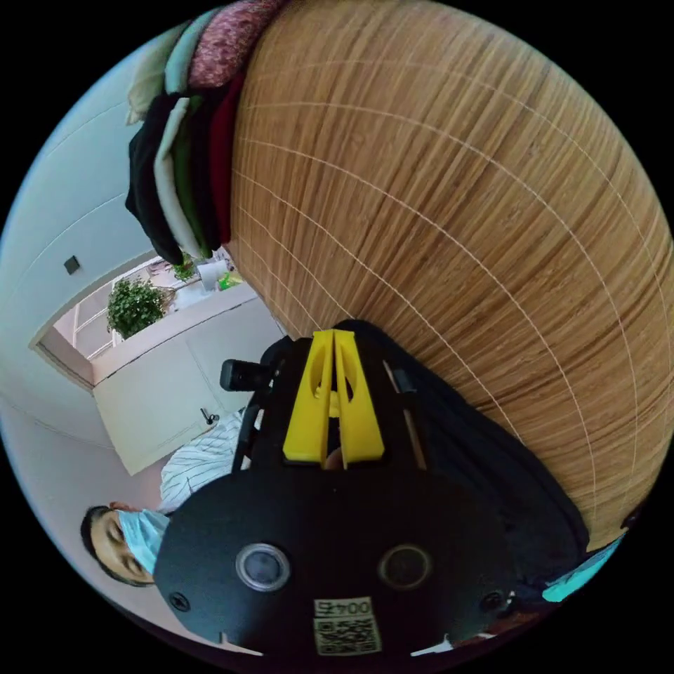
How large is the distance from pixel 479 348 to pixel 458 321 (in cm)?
3.5

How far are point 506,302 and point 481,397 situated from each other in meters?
0.115

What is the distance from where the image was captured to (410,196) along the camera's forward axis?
0.466 feet

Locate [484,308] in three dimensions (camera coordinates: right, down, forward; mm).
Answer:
(133, -30, 147)

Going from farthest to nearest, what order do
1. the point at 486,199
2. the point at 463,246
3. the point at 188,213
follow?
1. the point at 188,213
2. the point at 463,246
3. the point at 486,199

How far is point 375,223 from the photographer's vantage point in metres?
0.182

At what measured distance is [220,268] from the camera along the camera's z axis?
2.093 m

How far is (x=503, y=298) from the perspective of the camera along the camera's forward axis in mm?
130

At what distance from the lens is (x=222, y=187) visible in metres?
0.339

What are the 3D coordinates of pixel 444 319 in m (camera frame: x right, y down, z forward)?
(0.109, -0.024, 0.182)

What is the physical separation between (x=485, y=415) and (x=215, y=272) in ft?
8.837

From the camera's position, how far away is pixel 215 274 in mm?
2067

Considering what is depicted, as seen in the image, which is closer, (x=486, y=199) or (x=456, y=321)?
(x=486, y=199)

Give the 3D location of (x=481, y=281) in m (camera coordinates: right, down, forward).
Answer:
(0.124, -0.053, 0.139)

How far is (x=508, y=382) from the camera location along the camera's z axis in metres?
0.154

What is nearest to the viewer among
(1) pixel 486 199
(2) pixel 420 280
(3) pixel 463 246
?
(1) pixel 486 199

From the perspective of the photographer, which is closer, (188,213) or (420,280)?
(420,280)

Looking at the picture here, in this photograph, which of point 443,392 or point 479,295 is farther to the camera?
point 443,392

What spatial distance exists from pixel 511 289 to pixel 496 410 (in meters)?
0.140

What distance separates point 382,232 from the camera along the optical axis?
0.182 metres

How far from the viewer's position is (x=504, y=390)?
161 mm

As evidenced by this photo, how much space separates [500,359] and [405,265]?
0.136 meters

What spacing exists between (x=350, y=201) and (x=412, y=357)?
0.198 metres
